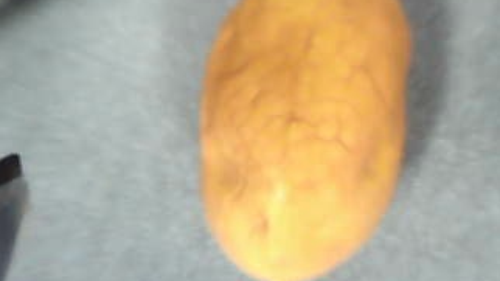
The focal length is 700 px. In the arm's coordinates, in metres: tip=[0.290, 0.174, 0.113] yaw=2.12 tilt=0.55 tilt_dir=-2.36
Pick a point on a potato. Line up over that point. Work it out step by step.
Potato: pixel (303, 115)
Spot straight below the gripper: (295, 169)
Error right in the image ≈ 0.002 m
Error up in the image ≈ 0.013 m
Image right, in the arm's axes = (cos(yaw), sin(yaw)) = (cos(2.12), sin(2.12)) = (-0.522, 0.853)
Image up, in the arm's axes = (-sin(yaw), cos(yaw)) = (-0.853, -0.522)
Move = error right * image right + error up * image up = 0.002 * (-0.522, 0.853) + 0.013 * (-0.853, -0.522) = (-0.012, -0.005) m
Target = tip + move = (0.290, 0.174) + (-0.012, -0.005) = (0.278, 0.169) m
Distance to move = sqrt((-0.012)^2 + (-0.005)^2) = 0.013 m
Lined up before moving (within 0.02 m)? 0.013 < 0.02, so yes
